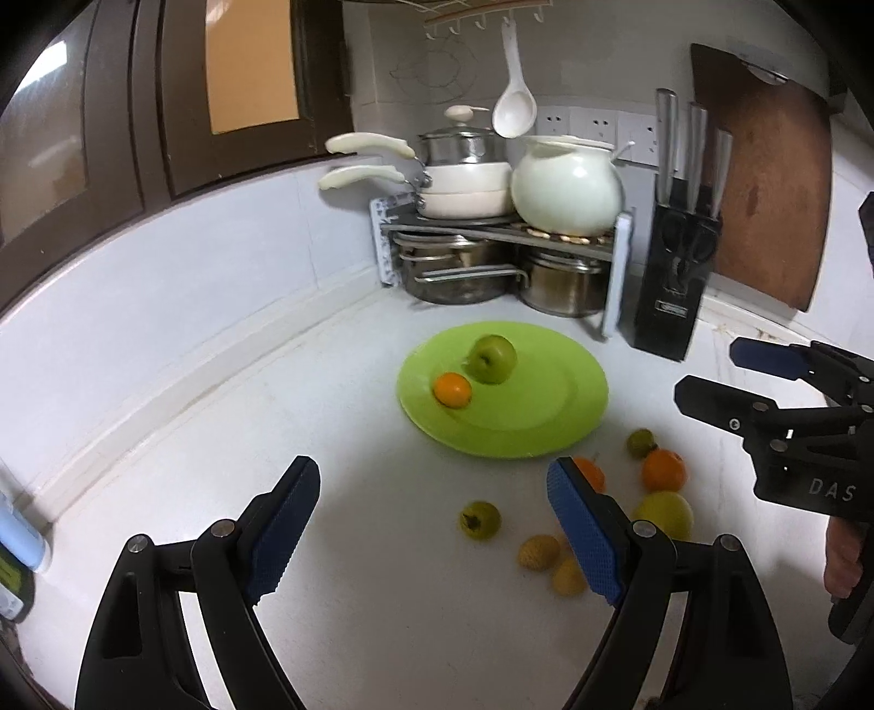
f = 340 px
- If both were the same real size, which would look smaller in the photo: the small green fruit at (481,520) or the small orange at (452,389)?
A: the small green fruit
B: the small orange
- B
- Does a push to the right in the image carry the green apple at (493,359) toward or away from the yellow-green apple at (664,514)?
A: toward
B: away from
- A
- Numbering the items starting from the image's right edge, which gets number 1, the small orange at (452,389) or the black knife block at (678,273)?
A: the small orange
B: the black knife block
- B
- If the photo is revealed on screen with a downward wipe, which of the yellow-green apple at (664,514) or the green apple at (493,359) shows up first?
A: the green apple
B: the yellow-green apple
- A
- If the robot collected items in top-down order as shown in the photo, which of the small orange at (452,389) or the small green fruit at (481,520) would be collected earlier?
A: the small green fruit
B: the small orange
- B
